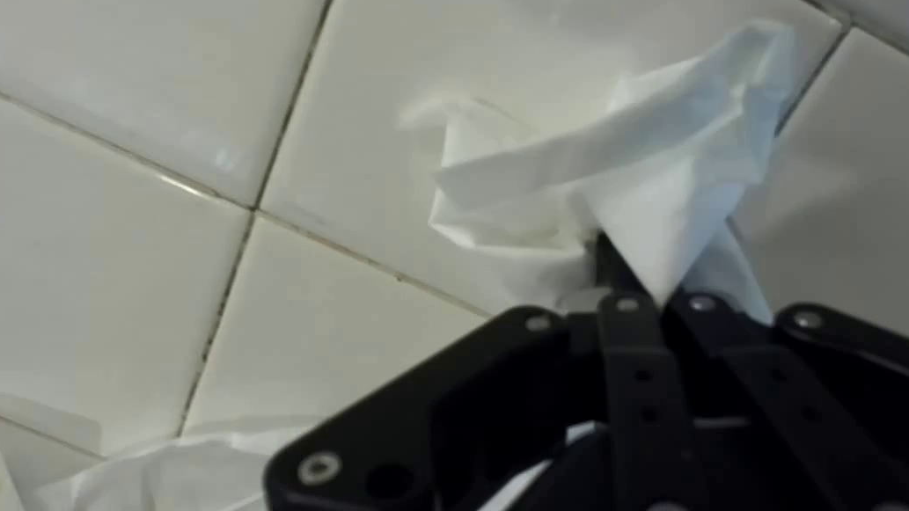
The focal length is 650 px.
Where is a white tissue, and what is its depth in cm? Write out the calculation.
Location: (642, 175)
Endpoints: (442, 158), (765, 170)
Span in pixels = sqrt((765 - 442)^2 + (170 - 158)^2) = 323 px
Real span: about 7.8 cm
Distance = focal length * real span / span in pixels = 650 * 7.8 / 323 = 15.7 cm
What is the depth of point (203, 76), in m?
0.162
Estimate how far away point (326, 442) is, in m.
0.090
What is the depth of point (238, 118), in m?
0.165
